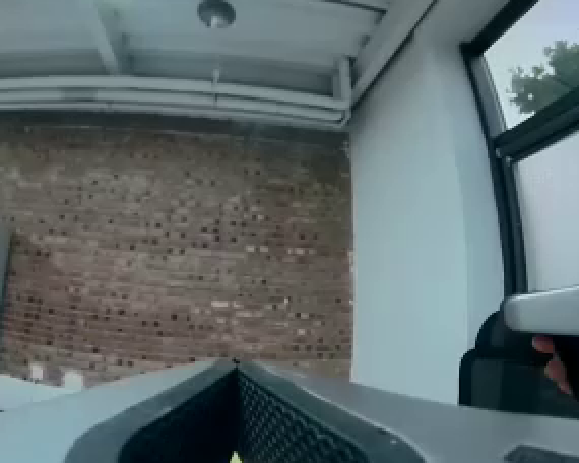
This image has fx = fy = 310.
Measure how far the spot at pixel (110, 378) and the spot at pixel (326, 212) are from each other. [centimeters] around 198.2 cm
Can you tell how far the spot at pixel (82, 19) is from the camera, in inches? around 57.3 in
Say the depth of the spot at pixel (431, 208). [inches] around 61.4 in
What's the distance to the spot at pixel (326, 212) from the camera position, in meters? around 2.388 m
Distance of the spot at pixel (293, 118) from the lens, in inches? around 89.6 in
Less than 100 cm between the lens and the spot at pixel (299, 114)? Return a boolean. false
